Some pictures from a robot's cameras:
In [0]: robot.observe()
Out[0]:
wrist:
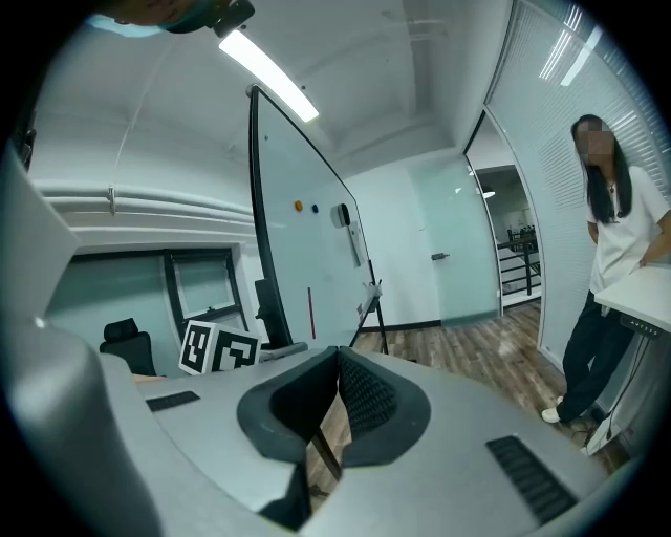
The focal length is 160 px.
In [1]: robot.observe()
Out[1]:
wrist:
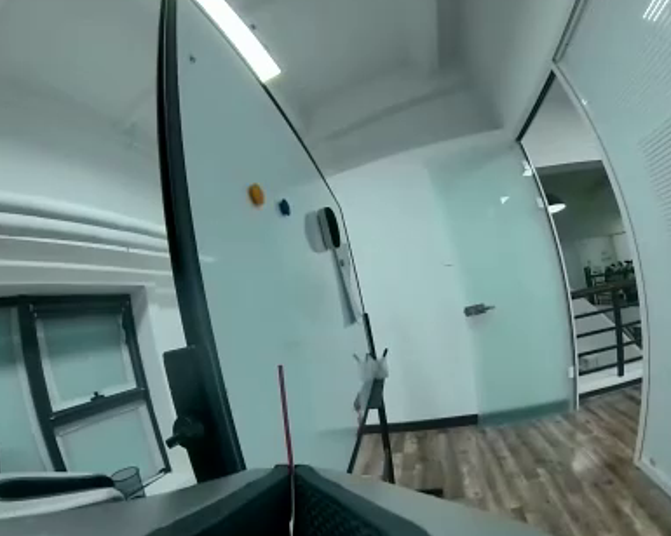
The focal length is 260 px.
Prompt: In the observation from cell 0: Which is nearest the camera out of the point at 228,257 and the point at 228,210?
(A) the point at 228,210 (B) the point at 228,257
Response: A

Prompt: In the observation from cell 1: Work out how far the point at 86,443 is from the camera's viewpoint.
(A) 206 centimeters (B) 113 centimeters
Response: B

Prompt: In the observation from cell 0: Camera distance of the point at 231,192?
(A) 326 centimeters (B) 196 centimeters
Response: B

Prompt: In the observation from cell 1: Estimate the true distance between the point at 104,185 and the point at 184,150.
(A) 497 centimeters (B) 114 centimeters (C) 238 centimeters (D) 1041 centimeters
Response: C

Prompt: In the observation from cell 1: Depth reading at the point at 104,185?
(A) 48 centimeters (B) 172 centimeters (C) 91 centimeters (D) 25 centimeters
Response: B

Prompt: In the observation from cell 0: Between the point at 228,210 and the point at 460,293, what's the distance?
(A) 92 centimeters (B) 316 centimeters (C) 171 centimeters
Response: B

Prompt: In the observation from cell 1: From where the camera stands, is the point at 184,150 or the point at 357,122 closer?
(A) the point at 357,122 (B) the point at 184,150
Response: B

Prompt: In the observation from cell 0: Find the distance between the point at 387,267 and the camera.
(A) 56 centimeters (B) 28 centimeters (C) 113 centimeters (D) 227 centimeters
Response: D

